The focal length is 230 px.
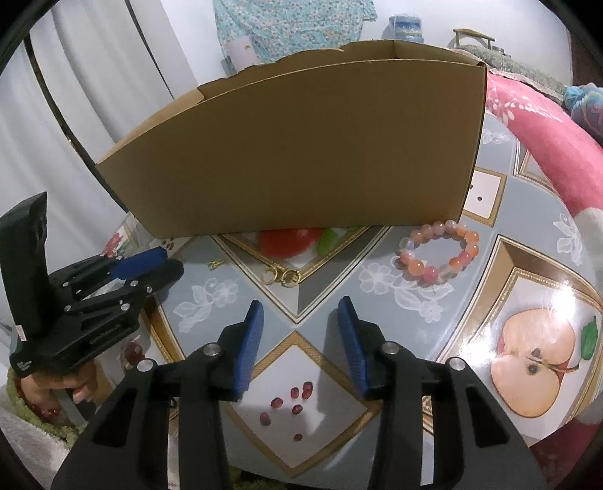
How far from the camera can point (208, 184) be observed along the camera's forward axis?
148 mm

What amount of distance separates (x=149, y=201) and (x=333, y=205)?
159 mm

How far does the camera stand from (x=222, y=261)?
178 millimetres

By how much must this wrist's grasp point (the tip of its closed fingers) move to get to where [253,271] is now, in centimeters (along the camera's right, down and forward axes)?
(-3.4, -2.0, 3.5)

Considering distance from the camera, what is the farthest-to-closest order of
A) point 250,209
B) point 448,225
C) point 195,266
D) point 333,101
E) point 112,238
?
point 112,238 → point 195,266 → point 250,209 → point 448,225 → point 333,101

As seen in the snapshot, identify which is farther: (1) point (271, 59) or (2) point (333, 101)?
(1) point (271, 59)

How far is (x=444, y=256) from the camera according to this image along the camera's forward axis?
0.418ft

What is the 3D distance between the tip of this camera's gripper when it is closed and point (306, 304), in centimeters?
1.0

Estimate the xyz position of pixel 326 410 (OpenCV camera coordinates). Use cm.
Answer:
(1.5, 8.1, 9.6)

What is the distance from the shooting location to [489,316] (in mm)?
95

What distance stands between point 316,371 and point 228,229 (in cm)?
13.4

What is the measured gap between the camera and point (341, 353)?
0.113 meters

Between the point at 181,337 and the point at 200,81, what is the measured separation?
1.855m

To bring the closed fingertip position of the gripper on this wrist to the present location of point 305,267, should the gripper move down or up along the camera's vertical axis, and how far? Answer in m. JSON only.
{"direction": "up", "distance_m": 0.025}

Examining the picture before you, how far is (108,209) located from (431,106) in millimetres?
1451

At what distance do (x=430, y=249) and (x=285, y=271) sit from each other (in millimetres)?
99

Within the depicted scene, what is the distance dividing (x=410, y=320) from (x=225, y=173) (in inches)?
5.56

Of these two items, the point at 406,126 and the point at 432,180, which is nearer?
the point at 406,126

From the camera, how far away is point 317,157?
0.389 ft

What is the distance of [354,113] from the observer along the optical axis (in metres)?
0.093

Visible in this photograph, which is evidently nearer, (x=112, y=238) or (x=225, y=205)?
(x=225, y=205)

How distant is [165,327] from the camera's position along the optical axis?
154 millimetres

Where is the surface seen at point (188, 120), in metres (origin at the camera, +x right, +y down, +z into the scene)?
(-0.061, -0.072, 0.104)

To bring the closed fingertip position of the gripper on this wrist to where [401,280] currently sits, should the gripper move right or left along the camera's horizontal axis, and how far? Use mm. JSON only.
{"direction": "right", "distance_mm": 61}

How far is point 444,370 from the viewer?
64 mm

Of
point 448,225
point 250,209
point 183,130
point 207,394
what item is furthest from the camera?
point 250,209

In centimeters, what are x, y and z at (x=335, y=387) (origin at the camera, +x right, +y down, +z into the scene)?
(1.9, 7.1, 10.3)
